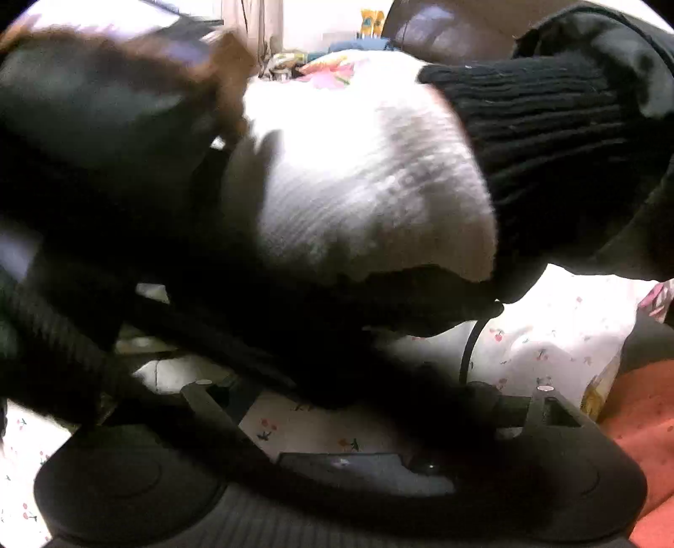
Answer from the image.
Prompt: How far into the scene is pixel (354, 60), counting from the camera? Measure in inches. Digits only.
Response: 36.4

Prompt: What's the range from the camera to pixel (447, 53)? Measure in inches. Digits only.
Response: 36.4

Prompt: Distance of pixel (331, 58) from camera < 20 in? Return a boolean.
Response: false

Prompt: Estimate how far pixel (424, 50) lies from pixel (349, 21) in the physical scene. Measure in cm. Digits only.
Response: 121.7

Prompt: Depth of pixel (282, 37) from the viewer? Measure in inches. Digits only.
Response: 67.3

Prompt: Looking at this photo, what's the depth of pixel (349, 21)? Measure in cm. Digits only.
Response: 167.5

